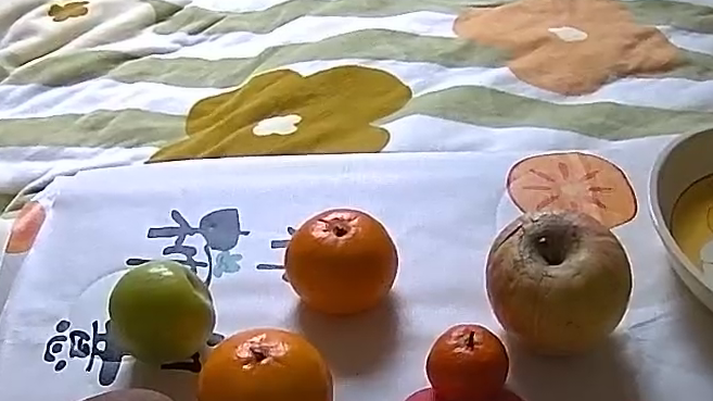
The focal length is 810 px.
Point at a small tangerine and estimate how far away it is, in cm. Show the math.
Pixel: (467, 361)
Opposite edges: (425, 364), (509, 364)
Size in the image = 509 - 425 = 84 px
True size ≈ 4.0 cm
Depth = focal length * true size / size in the image = 810 * 4.0 / 84 = 38.6 cm
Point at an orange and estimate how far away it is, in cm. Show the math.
Pixel: (341, 261)
Opposite edges: (283, 262), (398, 262)
Size in the image = 398 - 283 = 115 px
True size ≈ 5.9 cm
Depth = focal length * true size / size in the image = 810 * 5.9 / 115 = 41.6 cm
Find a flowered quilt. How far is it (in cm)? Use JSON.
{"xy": [267, 37], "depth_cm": 103.9}
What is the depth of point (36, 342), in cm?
42.3
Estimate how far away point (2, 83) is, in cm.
100.3
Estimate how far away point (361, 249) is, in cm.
41.2
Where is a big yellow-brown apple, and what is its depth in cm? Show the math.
Pixel: (558, 282)
Opposite edges: (485, 283), (633, 283)
Size in the image = 633 - 485 = 148 px
True size ≈ 7.2 cm
Depth = focal length * true size / size in the image = 810 * 7.2 / 148 = 39.4 cm
